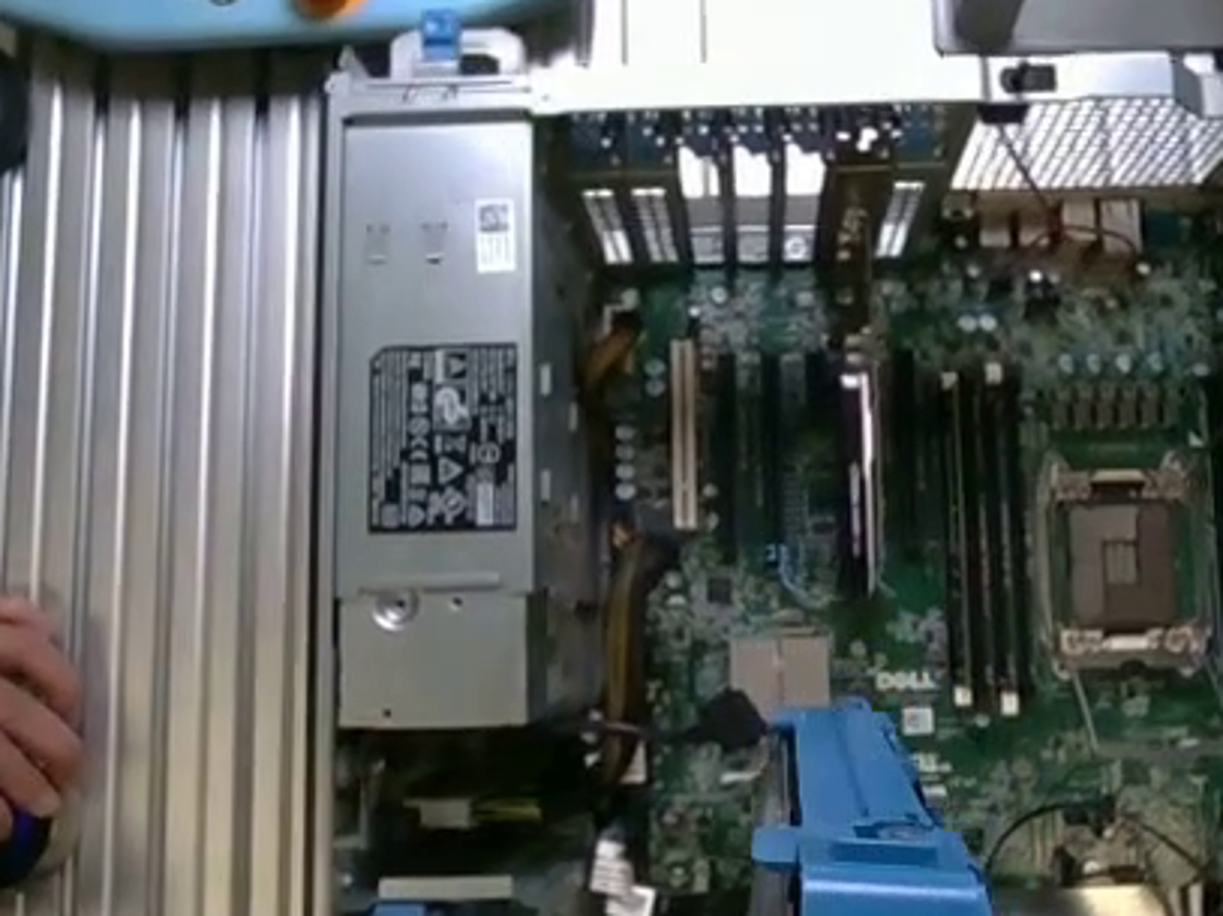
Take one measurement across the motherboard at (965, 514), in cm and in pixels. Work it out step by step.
Physical span ~ 27.6 cm
Endpoints: (944, 251), (993, 846)
Apparent span = sqrt((993 - 944)**2 + (846 - 251)**2) = 597 px
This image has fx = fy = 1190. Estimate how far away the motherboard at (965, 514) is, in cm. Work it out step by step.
Depth = focal length * physical span / apparent span = 1190 * 27.6 / 597 = 55.0 cm
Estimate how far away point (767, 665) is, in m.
0.532
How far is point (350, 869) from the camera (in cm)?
40.9
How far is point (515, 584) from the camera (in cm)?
39.5
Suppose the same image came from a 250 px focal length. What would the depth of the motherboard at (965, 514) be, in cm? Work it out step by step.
Depth = focal length * physical span / apparent span = 250 * 27.6 / 597 = 11.6 cm
